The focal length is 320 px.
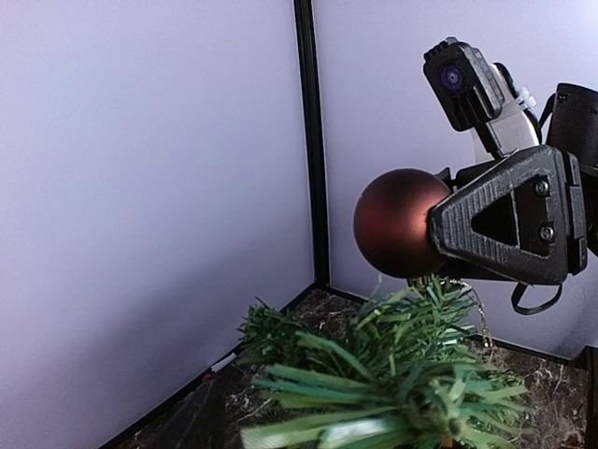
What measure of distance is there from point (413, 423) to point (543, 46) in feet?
2.020

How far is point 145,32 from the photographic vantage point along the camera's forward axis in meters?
0.387

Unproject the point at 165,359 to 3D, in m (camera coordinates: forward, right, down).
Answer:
(0.534, -0.234, 0.251)

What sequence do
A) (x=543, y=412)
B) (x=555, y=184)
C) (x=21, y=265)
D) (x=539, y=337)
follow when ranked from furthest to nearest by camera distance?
(x=539, y=337), (x=543, y=412), (x=21, y=265), (x=555, y=184)

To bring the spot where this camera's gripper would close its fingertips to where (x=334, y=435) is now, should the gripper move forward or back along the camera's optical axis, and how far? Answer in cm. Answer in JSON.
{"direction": "back", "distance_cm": 2.9}

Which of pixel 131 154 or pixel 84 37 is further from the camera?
pixel 131 154

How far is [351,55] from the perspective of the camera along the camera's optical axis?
61.2 centimetres

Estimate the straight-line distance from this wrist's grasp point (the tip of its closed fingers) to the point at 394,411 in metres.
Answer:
0.035

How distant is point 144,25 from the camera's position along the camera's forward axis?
382 millimetres

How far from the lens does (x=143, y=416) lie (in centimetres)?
50.1

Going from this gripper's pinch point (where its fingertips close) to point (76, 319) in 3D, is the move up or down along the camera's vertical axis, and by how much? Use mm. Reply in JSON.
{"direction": "down", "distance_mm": 86}

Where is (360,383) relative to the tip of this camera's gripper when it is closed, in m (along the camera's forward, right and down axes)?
(-0.015, 0.016, -0.012)

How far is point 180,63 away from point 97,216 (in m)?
0.272

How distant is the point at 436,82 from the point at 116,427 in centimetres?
68.2

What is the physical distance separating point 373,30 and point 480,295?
2.020ft

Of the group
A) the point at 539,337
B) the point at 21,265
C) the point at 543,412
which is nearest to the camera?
the point at 21,265

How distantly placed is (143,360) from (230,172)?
381 millimetres

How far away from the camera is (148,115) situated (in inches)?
16.97

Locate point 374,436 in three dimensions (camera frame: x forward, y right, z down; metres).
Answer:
(0.064, 0.020, 0.050)

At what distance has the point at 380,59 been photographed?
577 millimetres

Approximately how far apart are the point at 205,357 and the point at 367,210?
603mm

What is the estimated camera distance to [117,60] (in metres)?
0.369

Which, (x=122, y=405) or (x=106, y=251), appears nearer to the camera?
(x=106, y=251)

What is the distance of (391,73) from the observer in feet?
1.892

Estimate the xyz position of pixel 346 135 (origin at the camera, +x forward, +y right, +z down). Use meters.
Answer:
(0.703, 0.126, -0.205)

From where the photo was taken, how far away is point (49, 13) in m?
0.268

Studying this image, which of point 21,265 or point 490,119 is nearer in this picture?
point 490,119
